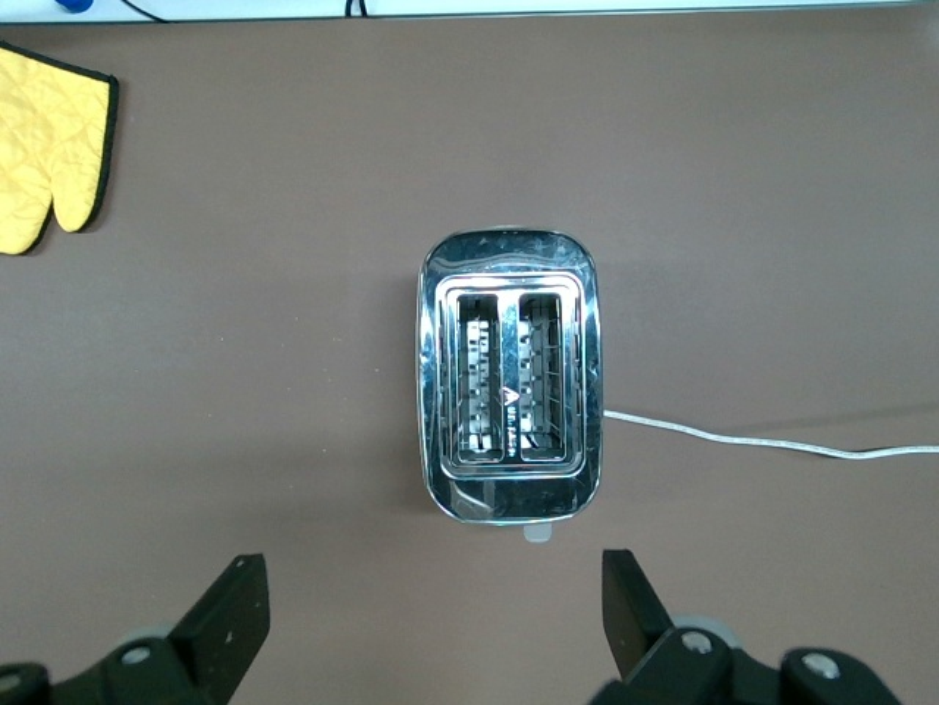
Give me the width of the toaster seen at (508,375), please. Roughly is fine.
Approximately 0.15 meters.

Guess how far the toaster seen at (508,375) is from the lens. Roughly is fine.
Approximately 0.47 meters.

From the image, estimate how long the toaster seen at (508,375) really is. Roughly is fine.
Approximately 0.25 meters.

